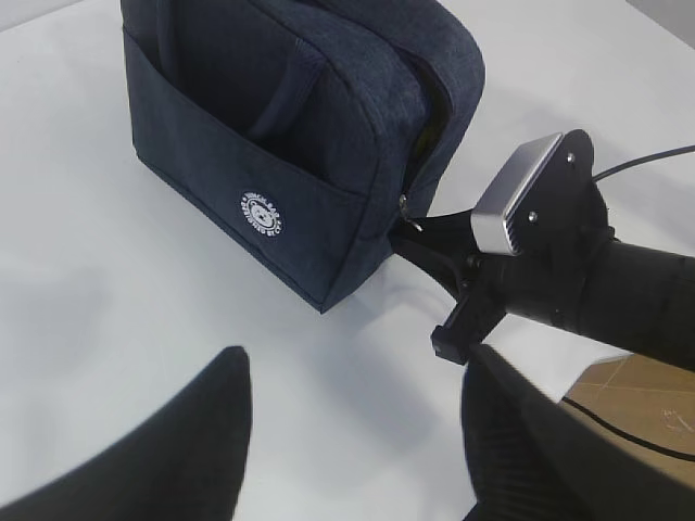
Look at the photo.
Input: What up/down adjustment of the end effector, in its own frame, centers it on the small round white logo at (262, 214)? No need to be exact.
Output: down: 4 cm
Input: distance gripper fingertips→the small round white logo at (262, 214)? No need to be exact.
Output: 25 cm
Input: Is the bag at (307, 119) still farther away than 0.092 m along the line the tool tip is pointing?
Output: yes
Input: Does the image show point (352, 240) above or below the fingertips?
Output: above
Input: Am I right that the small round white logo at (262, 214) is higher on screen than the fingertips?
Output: yes
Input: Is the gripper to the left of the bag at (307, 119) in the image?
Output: no
